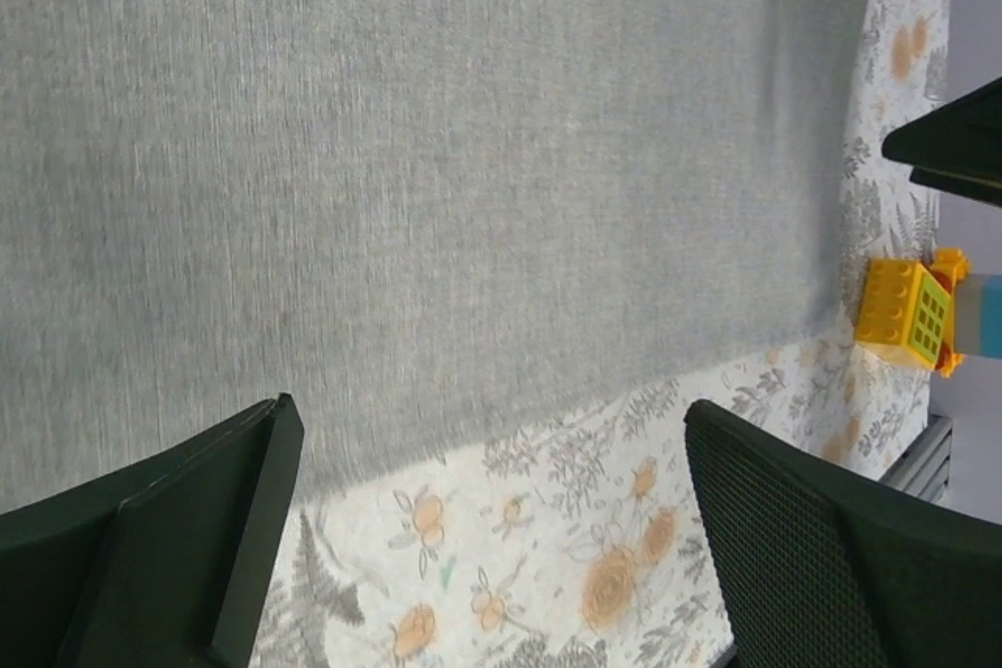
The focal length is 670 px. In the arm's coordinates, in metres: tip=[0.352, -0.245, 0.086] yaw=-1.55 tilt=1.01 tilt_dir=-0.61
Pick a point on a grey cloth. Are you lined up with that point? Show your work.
Grey cloth: at (413, 184)
Spot straight below the gripper: (323, 363)
Gap right in the image ≈ 0.033 m
Gap up in the image ≈ 0.055 m
Image right, in the arm's axes = (cos(yaw), sin(yaw)) = (cos(-1.55), sin(-1.55)) = (0.021, -1.000)
Image up, in the arm's axes = (-sin(yaw), cos(yaw)) = (1.000, 0.021)
Move = gap right × image right + gap up × image up = 0.033 × (0.021, -1.000) + 0.055 × (1.000, 0.021) = (0.056, -0.032) m
New position = tip + move = (0.352, -0.245) + (0.056, -0.032) = (0.408, -0.277) m
Length of the move = √(0.056² + (-0.032)²) = 0.064 m
Lined up (within 0.02 m)? 0.064 ≥ 0.02, so no
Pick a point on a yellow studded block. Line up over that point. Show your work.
Yellow studded block: at (904, 301)
Spot straight below the gripper: (323, 363)
Gap right in the image ≈ 0.438 m
Gap up in the image ≈ -0.006 m (measured parallel to the ground, though from here the point appears above the landing spot)
Image right, in the arm's axes = (cos(yaw), sin(yaw)) = (cos(-1.55), sin(-1.55)) = (0.021, -1.000)
Image up, in the arm's axes = (-sin(yaw), cos(yaw)) = (1.000, 0.021)
Move = gap right × image right + gap up × image up = 0.438 × (0.021, -1.000) + (-0.006) × (1.000, 0.021) = (0.003, -0.438) m
New position = tip + move = (0.352, -0.245) + (0.003, -0.438) = (0.355, -0.683) m
Length of the move = √(0.003² + (-0.438)²) = 0.438 m
Lined up before the move (within 0.02 m)? 0.438 ≥ 0.02, so no
